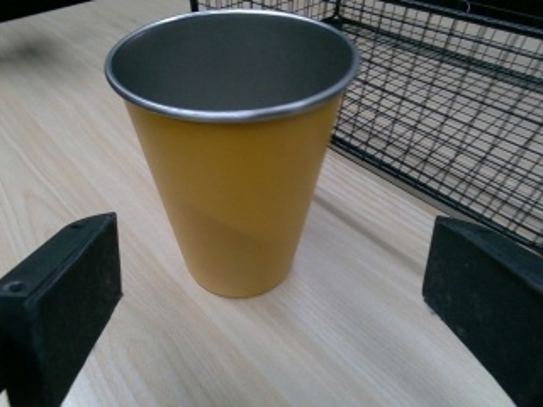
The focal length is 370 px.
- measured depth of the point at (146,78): 5.7 in
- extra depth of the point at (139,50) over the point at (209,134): 1.3 in
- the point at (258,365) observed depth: 6.4 in
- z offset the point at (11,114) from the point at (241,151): 7.2 in
